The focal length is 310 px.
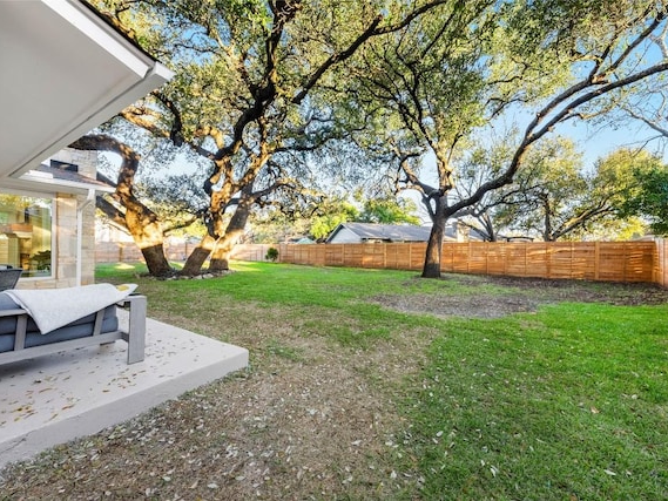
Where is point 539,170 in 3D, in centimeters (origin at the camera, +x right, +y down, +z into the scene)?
(1003, -388, 1440)

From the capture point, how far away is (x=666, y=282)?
8.87 metres

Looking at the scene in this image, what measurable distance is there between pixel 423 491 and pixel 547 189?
1821cm

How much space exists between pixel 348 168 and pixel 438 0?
7199mm

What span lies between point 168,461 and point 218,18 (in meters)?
7.41

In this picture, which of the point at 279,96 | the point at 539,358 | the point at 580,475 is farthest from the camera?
the point at 279,96

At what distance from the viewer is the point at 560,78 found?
8.56 metres

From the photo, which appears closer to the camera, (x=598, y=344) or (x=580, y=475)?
(x=580, y=475)

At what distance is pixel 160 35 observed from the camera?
707 centimetres

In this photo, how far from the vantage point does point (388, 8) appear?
20.6ft

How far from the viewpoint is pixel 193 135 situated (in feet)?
28.4

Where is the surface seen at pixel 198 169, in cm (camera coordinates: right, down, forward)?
(-564, -342, 1336)

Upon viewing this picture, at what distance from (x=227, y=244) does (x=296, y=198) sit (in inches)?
143

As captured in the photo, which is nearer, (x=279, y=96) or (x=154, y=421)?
(x=154, y=421)

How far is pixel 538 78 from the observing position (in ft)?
27.8

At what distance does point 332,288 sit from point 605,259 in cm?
1026

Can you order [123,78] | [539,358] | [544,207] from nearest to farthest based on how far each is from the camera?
1. [123,78]
2. [539,358]
3. [544,207]

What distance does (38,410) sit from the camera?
7.76 ft

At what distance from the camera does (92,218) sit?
729 cm

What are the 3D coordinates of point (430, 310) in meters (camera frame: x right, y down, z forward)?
(2.08, 1.28, 6.46)

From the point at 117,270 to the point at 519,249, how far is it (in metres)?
17.9

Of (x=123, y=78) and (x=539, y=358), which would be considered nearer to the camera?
(x=123, y=78)

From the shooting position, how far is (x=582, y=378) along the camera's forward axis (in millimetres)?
3148
